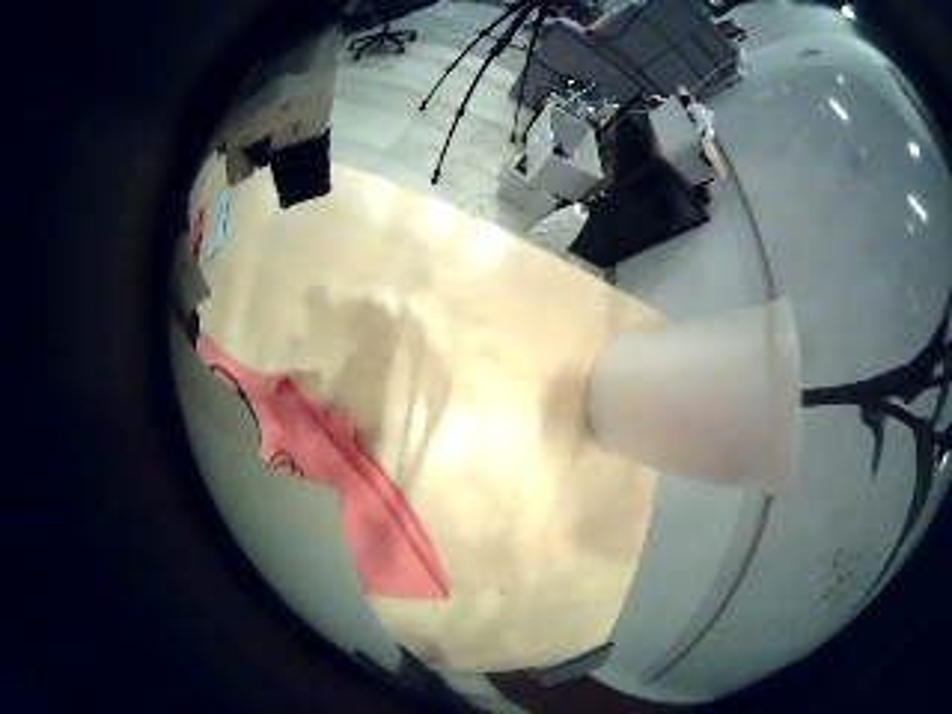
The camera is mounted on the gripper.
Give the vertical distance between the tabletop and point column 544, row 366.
0.00 m
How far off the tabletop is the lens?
0.21 m
